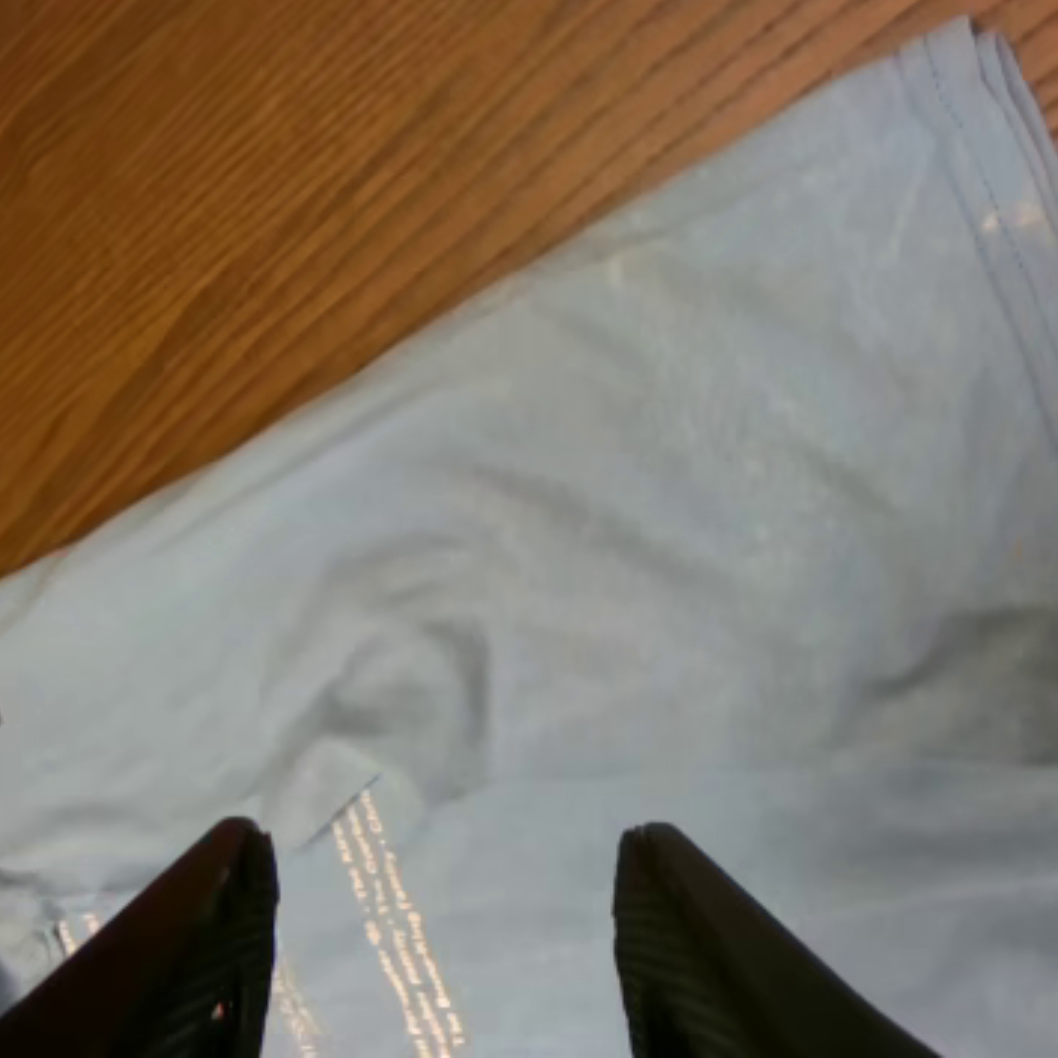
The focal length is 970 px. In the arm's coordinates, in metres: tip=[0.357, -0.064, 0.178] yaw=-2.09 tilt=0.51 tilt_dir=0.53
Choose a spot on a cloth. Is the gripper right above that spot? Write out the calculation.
Cloth: at (719, 555)
Where the gripper would land: (749, 537)
Error right in the image: about -0.008 m
Error up in the image: about -0.007 m
Image right, in the arm's axes = (cos(yaw), sin(yaw)) = (cos(-2.09), sin(-2.09)) = (-0.496, -0.868)
Image up, in the arm's axes = (-sin(yaw), cos(yaw)) = (0.868, -0.496)
Move = error right * image right + error up * image up = -0.008 * (-0.496, -0.868) + (-0.007) * (0.868, -0.496) = (-0.002, 0.010) m
New position = tip + move = (0.357, -0.064) + (-0.002, 0.010) = (0.355, -0.054) m
Distance to move = sqrt((-0.002)^2 + 0.010^2) = 0.010 m
Lined up (within 0.02 m)? 0.010 < 0.02, so yes
